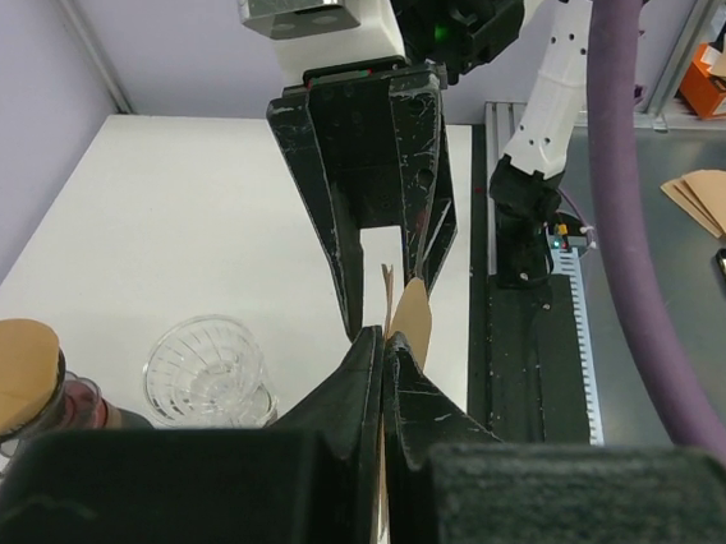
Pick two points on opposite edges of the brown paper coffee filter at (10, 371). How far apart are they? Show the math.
True size ≈ 9.3 cm
Edges: (10, 321), (10, 428)
Apparent size = 428 - 321 = 107 px
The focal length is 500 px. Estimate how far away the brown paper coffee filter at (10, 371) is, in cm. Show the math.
Depth = focal length · true size / apparent size = 500 · 9.3 / 107 = 43.5 cm
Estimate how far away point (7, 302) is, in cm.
73.5
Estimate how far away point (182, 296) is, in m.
0.725
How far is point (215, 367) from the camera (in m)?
0.474
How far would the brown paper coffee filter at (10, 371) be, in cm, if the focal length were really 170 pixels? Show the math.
Depth = focal length · true size / apparent size = 170 · 9.3 / 107 = 14.8 cm
